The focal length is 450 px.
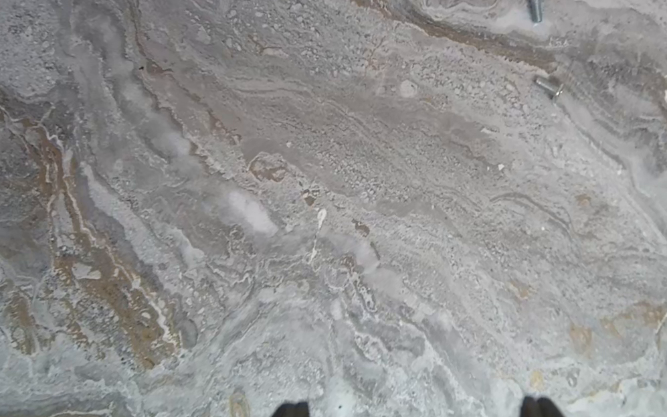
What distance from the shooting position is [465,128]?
254mm

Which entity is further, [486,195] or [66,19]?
[66,19]

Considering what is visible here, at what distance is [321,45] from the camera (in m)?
0.268

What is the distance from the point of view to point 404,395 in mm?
258

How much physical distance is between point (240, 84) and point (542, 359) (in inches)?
9.01

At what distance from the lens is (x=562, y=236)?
0.244 metres

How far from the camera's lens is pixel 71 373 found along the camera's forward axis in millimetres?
286

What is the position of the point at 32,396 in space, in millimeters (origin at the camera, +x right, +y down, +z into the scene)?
(-158, 93, 289)

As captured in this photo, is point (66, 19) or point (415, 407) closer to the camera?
point (415, 407)

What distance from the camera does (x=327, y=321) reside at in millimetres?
265

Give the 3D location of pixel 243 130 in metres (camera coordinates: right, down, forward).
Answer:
(-0.050, -0.044, 0.274)

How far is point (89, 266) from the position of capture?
0.938 feet

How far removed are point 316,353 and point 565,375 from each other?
140mm

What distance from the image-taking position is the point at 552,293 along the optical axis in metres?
0.245

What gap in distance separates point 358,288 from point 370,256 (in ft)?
0.058

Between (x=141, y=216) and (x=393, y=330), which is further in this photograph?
(x=141, y=216)

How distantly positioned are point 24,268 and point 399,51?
240mm

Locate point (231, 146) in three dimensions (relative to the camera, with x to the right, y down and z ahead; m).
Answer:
(-0.056, -0.035, 0.275)

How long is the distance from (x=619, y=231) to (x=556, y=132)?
0.065 m

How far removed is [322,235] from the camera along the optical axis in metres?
0.266

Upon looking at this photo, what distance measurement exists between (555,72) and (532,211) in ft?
0.262
